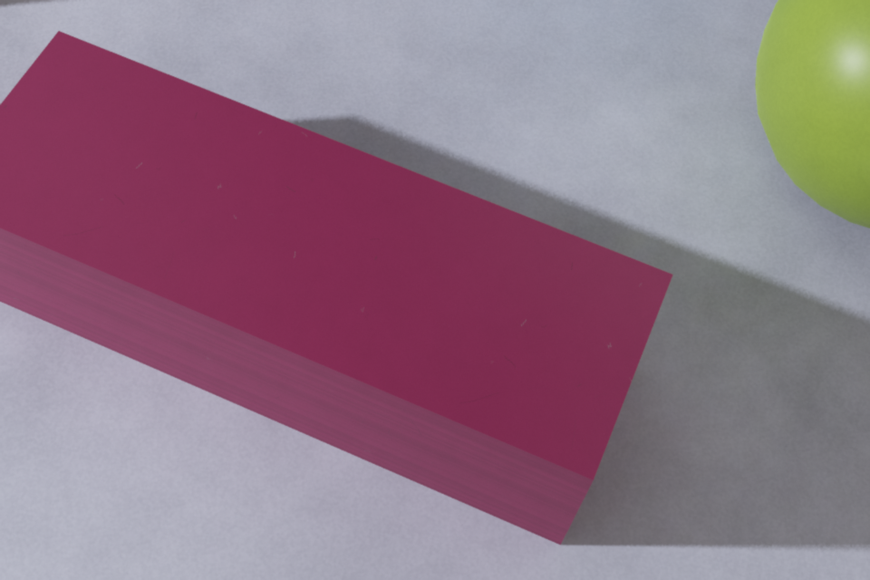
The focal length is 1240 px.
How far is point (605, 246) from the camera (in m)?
0.287
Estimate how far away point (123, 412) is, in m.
0.258
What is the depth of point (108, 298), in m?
0.243
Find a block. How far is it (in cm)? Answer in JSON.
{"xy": [318, 284], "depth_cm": 23.5}
